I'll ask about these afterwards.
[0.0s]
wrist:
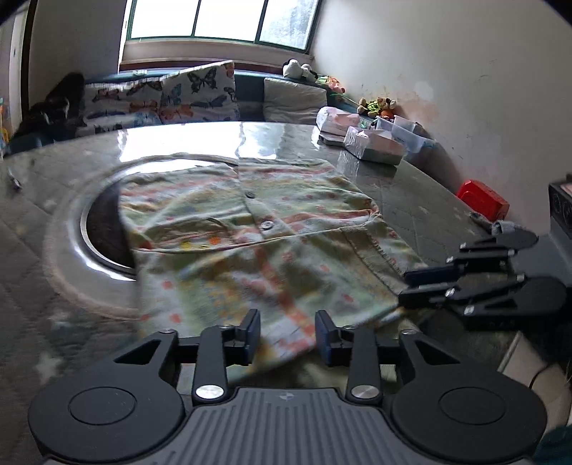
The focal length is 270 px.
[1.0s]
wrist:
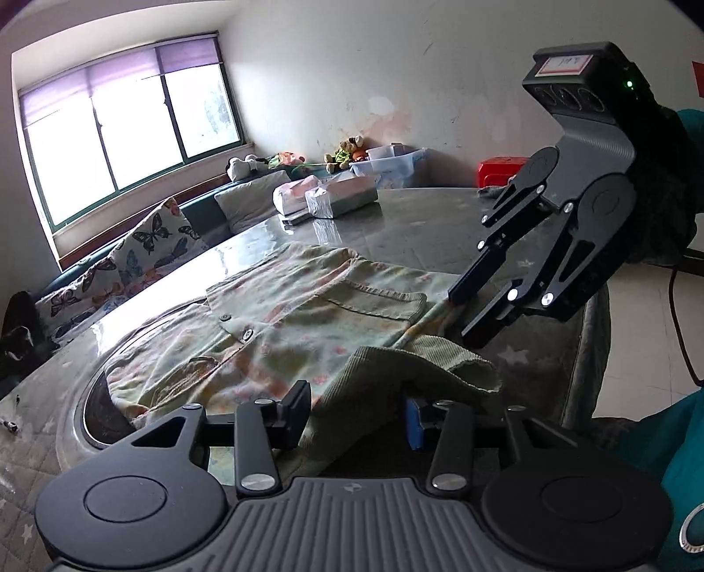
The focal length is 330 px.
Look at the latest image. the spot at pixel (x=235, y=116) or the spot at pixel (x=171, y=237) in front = spot at pixel (x=171, y=237)
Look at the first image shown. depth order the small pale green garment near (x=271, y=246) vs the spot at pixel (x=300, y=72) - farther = spot at pixel (x=300, y=72)
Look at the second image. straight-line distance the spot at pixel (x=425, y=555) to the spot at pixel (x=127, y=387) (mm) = 350
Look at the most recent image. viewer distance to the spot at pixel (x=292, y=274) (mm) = 394
